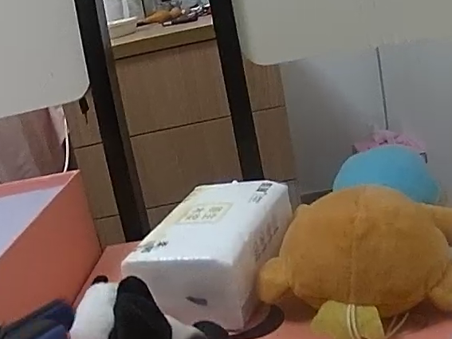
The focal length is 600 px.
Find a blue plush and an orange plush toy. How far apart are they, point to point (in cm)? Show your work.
Blue plush: at (396, 167), depth ≈ 46.4 cm
Orange plush toy: at (365, 254), depth ≈ 35.1 cm
Gap in the image plane ≈ 7.2 cm
Depth gap = 46.4 − 35.1 = 11.3 cm
Straight-line distance = √(gap in the image plane² + depth gap²) = √(7.2² + 11.3²) = 13.4 cm
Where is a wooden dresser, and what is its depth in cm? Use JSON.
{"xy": [170, 70], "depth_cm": 104.6}
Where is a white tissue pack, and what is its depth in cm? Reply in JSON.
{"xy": [206, 250], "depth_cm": 40.1}
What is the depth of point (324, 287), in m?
0.362
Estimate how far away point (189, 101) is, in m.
1.069
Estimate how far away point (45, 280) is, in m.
0.444
